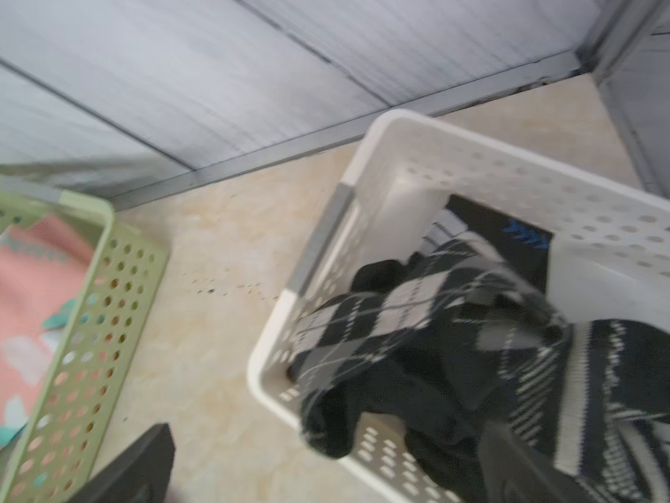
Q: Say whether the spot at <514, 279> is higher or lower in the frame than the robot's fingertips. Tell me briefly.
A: In the frame, the spot at <514, 279> appears higher than the robot's fingertips.
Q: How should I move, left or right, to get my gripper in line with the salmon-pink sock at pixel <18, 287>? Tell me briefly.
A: Left, judging by the image.
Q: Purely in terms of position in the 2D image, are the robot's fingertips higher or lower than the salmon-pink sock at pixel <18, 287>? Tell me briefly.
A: The robot's fingertips are lower in the 2D image.
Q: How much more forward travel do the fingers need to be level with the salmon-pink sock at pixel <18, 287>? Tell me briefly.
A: 156 millimetres along the approach axis.
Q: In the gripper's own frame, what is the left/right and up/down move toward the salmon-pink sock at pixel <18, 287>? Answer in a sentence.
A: Move the gripper 259 millimetres to the left and 54 millimetres down.
